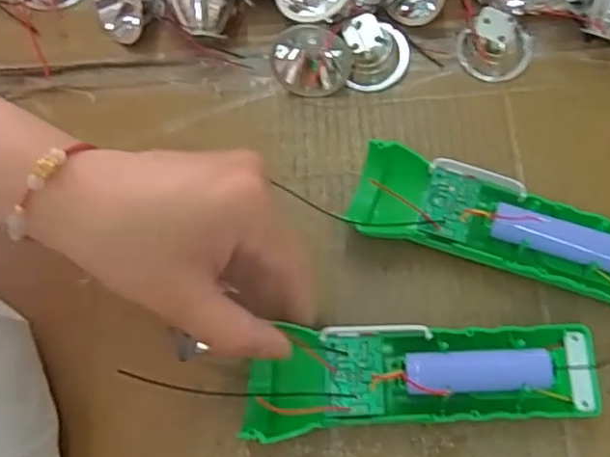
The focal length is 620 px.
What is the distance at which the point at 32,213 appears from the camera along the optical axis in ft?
0.850

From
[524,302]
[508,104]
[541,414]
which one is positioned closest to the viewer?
[541,414]

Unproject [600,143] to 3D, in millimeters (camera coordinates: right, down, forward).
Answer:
(166, -48, 322)

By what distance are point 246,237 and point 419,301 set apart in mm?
104

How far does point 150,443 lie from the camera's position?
30.7 cm

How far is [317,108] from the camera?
0.361 meters

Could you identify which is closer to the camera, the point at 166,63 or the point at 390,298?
the point at 390,298

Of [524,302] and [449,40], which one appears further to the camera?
[449,40]

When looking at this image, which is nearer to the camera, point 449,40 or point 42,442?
point 42,442

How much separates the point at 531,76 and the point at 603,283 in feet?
0.446

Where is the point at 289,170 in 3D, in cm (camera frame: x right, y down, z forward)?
(-0.7, -3.2, 34.8)

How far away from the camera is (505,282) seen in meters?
0.305

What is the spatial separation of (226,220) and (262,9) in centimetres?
17.6

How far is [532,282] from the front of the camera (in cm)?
29.9

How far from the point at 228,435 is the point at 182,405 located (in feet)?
0.086

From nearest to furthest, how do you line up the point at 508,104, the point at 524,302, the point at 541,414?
1. the point at 541,414
2. the point at 524,302
3. the point at 508,104

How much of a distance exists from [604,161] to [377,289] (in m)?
0.145

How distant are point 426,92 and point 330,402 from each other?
18.5 centimetres

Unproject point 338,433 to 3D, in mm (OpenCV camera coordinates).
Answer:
(17, 96, 292)

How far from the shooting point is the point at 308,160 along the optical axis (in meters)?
0.350

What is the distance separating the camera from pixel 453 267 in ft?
1.037

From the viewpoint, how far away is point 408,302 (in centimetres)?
31.1

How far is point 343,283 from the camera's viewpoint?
31.8 cm
